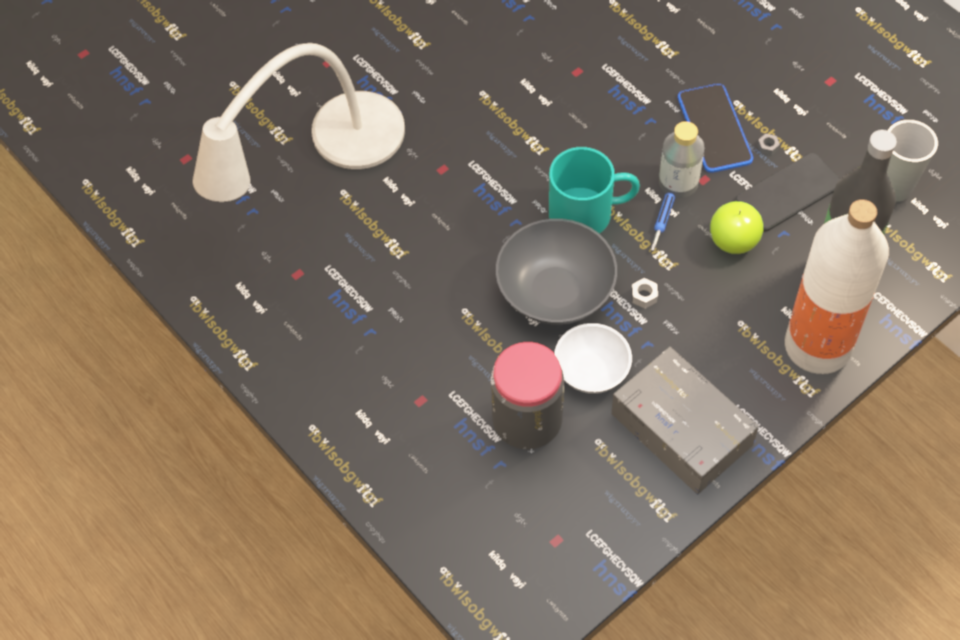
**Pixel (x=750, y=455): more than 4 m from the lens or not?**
no

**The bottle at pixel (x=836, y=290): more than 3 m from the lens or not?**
no

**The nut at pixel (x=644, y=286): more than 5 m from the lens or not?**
no

